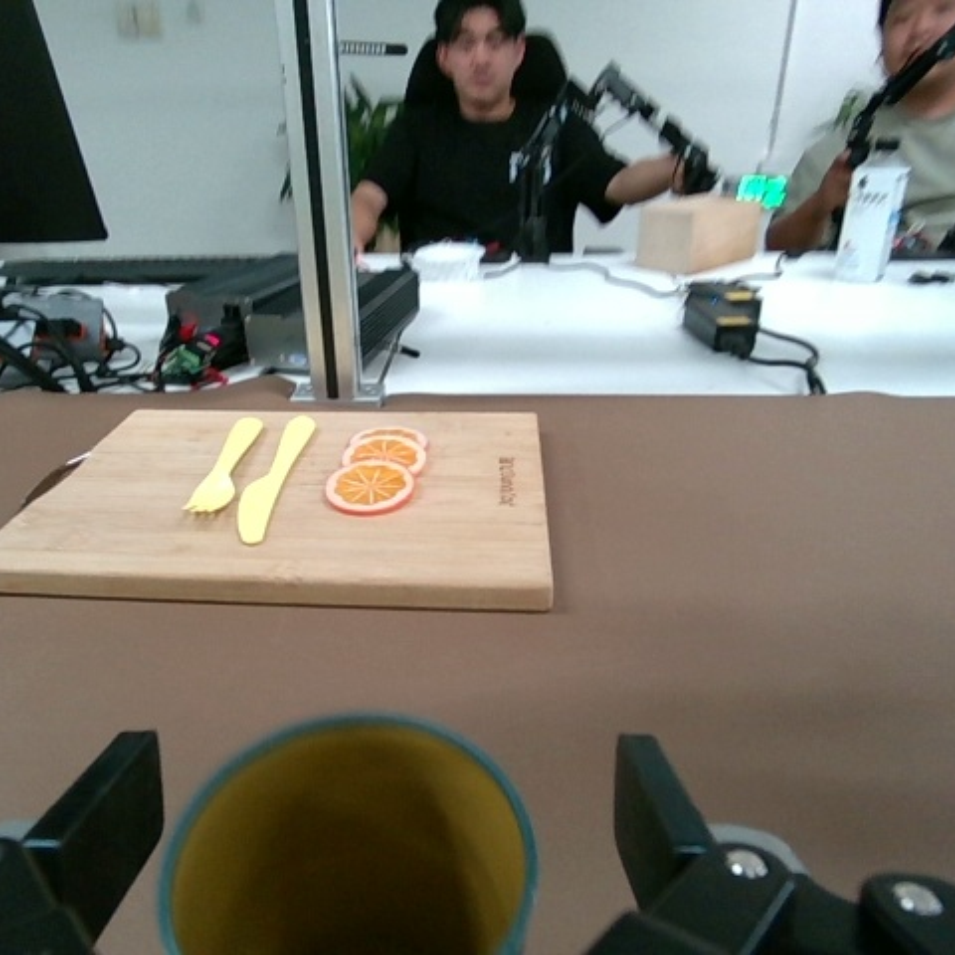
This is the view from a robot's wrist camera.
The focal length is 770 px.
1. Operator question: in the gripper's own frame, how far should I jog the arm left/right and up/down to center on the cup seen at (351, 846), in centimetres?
Left by 1.3 centimetres / down by 4.2 centimetres.
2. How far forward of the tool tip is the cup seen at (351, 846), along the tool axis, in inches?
1.8 inches.
